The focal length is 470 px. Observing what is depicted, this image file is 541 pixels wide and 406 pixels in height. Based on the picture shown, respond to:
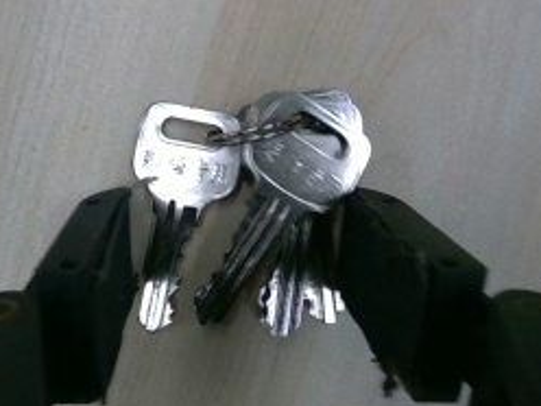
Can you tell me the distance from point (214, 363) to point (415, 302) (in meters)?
0.055

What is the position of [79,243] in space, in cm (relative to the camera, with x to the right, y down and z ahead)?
(-3.0, 0.6, 7.0)

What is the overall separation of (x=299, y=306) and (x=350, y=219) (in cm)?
2.8

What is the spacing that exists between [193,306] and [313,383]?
0.109ft

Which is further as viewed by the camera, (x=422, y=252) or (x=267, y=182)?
(x=267, y=182)

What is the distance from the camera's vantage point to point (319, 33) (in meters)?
0.107

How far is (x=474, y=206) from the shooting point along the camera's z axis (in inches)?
4.57

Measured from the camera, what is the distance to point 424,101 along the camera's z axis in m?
0.112

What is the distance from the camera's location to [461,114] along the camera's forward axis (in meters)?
0.114

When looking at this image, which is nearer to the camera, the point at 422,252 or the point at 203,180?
the point at 422,252

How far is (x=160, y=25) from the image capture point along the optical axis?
10.1cm

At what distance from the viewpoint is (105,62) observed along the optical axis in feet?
0.328

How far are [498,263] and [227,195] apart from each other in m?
0.064

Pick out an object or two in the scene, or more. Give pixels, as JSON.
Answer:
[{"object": "thin ring", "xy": [260, 129]}]

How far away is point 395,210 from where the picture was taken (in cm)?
8.6

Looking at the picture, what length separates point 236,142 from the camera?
103 millimetres

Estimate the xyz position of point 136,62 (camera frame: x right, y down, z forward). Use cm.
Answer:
(-3.0, -3.1, 10.1)
